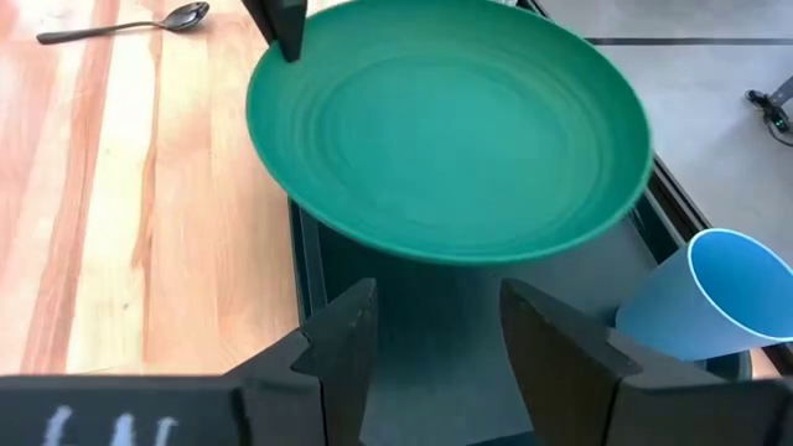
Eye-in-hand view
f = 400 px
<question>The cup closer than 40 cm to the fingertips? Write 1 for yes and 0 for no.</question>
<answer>1</answer>
